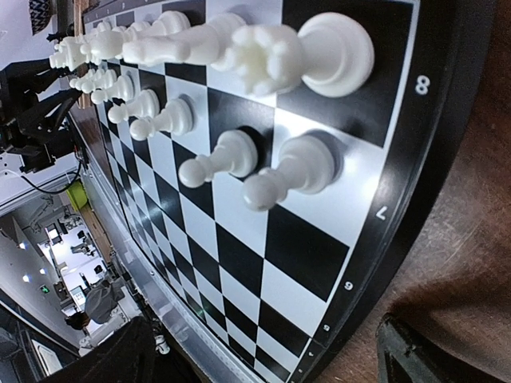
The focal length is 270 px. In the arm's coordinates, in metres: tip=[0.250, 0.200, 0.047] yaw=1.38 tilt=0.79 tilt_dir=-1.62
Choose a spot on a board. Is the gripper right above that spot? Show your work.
Board: at (275, 279)
Where the gripper would land: (305, 297)
Offset right in the picture ≈ -0.016 m
Offset up in the picture ≈ 0.001 m
Picture right, in the arm's axes = (cos(yaw), sin(yaw)) = (cos(1.38), sin(1.38)) = (0.190, 0.982)
Picture up, in the arm's axes = (-sin(yaw), cos(yaw)) = (-0.982, 0.190)
Move = offset right × picture right + offset up × picture up = -0.016 × (0.190, 0.982) + 0.001 × (-0.982, 0.190) = (-0.004, -0.016) m
New position = tip + move = (0.250, 0.200) + (-0.004, -0.016) = (0.246, 0.184) m
Length of the move = √((-0.004)² + (-0.016)²) = 0.016 m
Lined up (within 0.02 m)? 0.016 < 0.02, so yes
